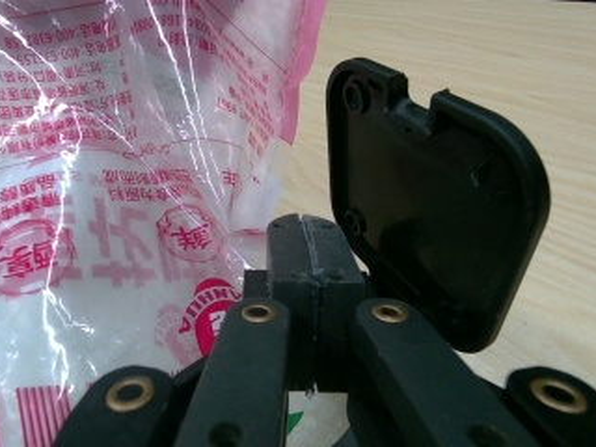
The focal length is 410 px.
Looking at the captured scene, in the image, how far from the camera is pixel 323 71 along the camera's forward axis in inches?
18.12

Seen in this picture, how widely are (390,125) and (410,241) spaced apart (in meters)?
0.036

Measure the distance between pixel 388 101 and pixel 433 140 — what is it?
0.61 inches

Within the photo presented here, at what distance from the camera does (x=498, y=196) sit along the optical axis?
0.089m

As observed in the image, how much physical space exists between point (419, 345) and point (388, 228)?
2.83 inches

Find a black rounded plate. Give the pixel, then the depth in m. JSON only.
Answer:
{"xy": [431, 196], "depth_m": 0.108}

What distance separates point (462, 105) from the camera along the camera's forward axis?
0.087 m

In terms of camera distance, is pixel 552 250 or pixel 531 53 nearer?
pixel 552 250

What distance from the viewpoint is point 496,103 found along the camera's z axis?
1.145 ft

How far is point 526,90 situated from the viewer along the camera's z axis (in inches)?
13.83

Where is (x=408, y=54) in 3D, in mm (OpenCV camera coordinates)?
(117, -180, 440)

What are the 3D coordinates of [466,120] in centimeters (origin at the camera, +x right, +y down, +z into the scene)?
(3.5, -2.1, 8.7)

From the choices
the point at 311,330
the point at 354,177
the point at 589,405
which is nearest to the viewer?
the point at 589,405

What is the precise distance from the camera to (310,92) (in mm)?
434

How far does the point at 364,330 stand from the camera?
70 millimetres

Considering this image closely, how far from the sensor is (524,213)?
85mm

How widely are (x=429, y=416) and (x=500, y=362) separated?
0.182m
